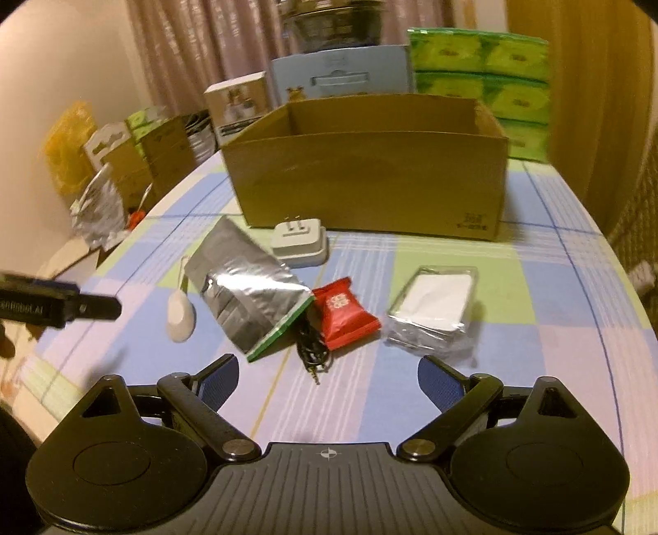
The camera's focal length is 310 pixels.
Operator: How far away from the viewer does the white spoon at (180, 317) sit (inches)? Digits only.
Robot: 12
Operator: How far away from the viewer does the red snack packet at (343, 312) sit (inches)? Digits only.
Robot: 10
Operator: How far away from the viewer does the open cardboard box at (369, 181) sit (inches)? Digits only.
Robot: 13
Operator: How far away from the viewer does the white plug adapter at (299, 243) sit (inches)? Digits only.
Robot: 13
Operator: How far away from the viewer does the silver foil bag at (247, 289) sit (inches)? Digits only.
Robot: 11
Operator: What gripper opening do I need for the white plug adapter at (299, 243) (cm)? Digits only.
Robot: 7
